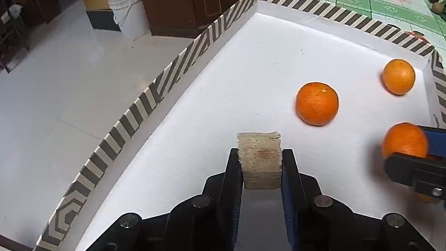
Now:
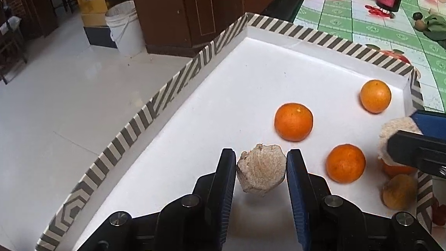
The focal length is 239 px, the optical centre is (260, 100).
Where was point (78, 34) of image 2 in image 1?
[81, 19]
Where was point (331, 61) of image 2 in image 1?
[349, 39]
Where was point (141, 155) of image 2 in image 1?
[143, 145]
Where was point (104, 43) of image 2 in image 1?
[107, 26]
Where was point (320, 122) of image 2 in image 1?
[344, 104]
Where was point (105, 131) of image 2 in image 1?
[109, 115]
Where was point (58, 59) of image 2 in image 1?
[61, 44]
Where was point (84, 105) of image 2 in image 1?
[87, 89]
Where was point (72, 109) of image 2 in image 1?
[76, 94]
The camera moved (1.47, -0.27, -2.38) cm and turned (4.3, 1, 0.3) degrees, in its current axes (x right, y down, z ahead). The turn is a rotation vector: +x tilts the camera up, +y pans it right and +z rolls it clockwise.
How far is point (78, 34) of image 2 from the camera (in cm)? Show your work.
Same point in image 1: (81, 19)
Lens distortion: too large to triangulate
Estimated depth ≈ 202.4 cm
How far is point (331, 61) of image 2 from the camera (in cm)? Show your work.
Same point in image 1: (349, 39)
Lens distortion: too large to triangulate
Estimated depth ≈ 28.1 cm
